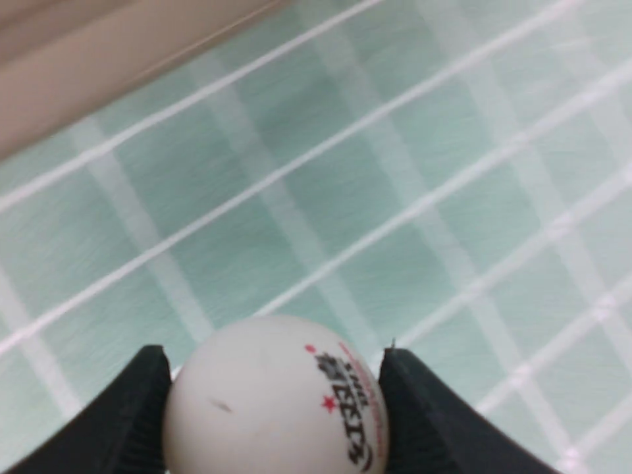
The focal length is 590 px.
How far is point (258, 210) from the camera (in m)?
0.210
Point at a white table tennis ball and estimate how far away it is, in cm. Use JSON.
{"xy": [275, 405], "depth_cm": 9.0}
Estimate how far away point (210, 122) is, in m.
0.209
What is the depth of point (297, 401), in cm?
9.0
